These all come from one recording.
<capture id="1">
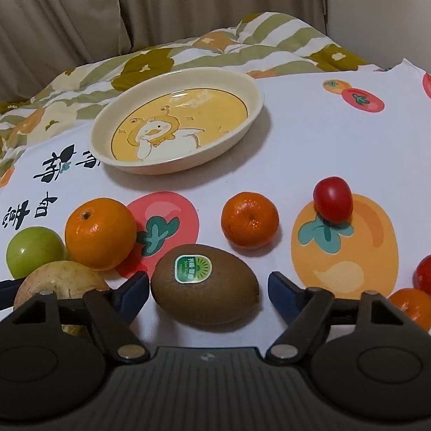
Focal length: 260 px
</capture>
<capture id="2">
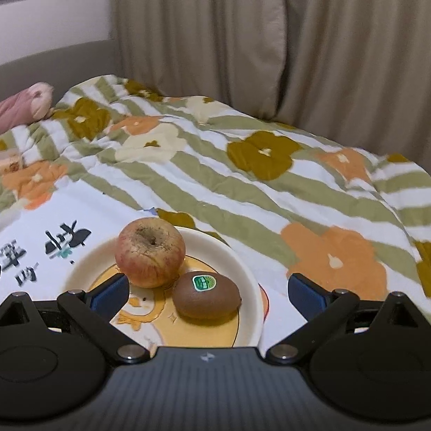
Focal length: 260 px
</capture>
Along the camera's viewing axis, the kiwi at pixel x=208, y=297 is 22 centimeters out.
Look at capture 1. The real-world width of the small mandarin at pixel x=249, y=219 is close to 4 centimeters.
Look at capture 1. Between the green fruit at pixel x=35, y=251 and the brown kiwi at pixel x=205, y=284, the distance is 14 centimeters.
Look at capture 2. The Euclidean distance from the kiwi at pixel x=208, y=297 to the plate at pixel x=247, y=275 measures 5 centimeters.
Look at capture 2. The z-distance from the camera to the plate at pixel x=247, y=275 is 25 centimeters.
